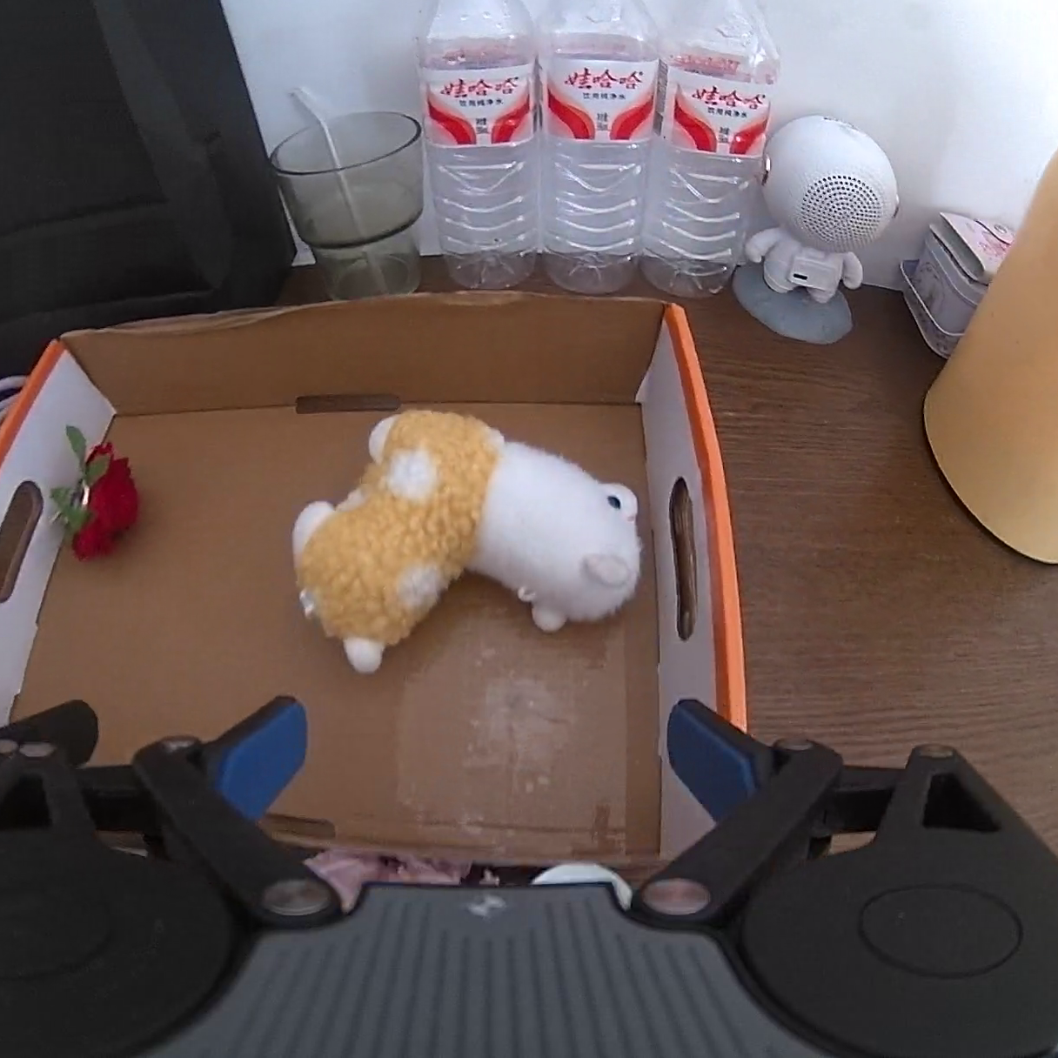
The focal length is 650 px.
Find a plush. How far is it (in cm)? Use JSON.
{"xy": [450, 498], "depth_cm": 24.1}
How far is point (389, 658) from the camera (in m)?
0.267
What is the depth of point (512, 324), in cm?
28.5
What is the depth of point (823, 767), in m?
0.081
